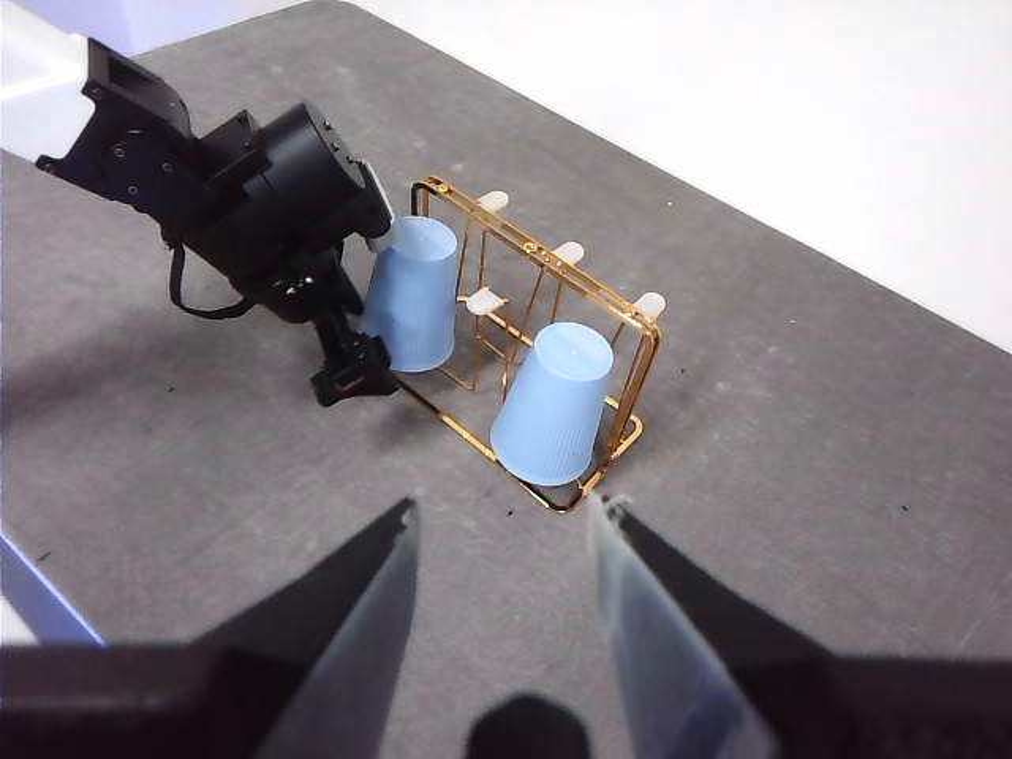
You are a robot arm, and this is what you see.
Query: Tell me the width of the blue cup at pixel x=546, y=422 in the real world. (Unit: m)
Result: 0.067 m
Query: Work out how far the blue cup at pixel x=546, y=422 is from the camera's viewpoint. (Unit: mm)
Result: 493 mm
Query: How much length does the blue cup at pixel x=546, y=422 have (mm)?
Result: 125 mm
